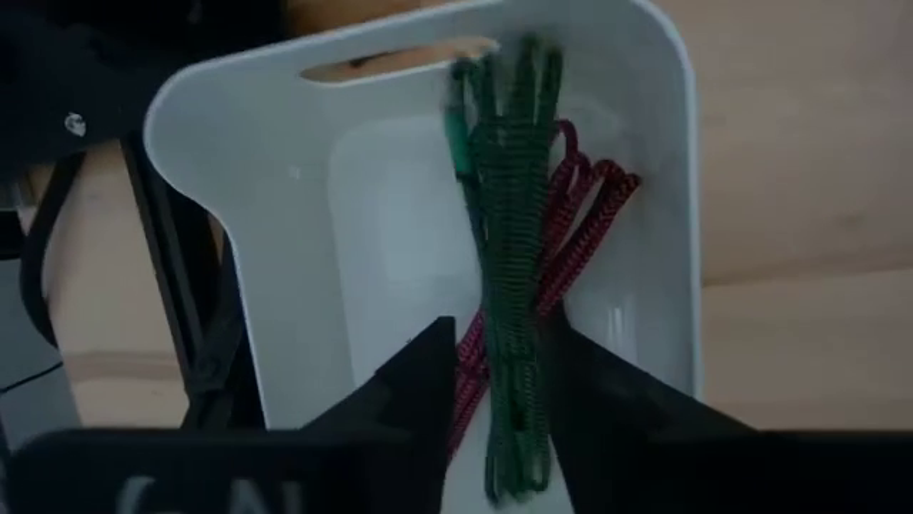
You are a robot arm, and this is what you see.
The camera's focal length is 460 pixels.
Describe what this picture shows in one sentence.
A dark gripper is holding a bundle of green cord over a white plastic bin that has a red cord in it, on a wooden surface.
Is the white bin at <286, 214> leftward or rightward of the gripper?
left
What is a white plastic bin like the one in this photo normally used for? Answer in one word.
Storage
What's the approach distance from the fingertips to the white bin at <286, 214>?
around 81 millimetres
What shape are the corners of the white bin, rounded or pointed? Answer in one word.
Rounded
